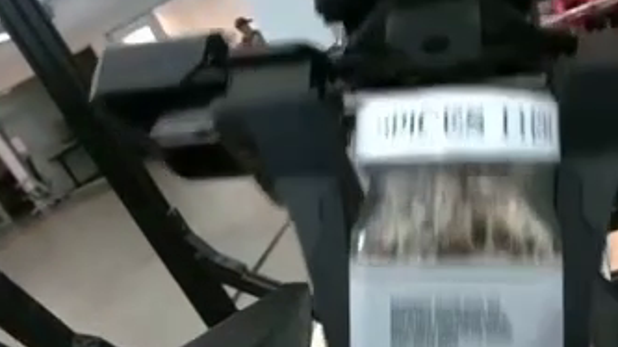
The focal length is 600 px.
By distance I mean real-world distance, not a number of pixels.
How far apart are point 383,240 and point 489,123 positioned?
3.0 cm

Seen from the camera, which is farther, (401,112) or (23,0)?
(23,0)

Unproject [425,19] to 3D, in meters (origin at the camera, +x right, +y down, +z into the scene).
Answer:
(0.029, -0.038, 0.146)

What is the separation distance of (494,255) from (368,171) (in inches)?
1.20

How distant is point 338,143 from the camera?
0.150m

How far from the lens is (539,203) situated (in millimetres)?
114

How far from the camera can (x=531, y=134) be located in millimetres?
111

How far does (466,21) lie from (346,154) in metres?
0.044

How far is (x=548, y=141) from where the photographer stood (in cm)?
11.4

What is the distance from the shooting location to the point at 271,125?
0.490ft

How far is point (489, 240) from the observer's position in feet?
0.359

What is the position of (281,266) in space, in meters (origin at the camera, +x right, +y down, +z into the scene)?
(-0.147, 0.532, 3.458)

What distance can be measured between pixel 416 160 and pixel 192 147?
0.093m

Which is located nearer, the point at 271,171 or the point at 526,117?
the point at 526,117

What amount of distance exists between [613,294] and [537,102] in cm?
4.1

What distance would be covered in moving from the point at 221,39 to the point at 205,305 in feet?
2.014

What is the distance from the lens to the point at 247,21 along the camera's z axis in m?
5.204

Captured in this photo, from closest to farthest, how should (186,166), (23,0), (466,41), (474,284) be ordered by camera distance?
(474,284) < (466,41) < (186,166) < (23,0)

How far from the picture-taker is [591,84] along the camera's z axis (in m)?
0.129

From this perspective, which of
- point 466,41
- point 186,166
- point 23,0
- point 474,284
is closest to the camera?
point 474,284

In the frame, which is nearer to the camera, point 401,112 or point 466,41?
point 401,112

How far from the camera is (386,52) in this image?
156mm

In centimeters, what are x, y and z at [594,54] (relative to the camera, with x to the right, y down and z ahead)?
(6.7, -2.8, 13.4)
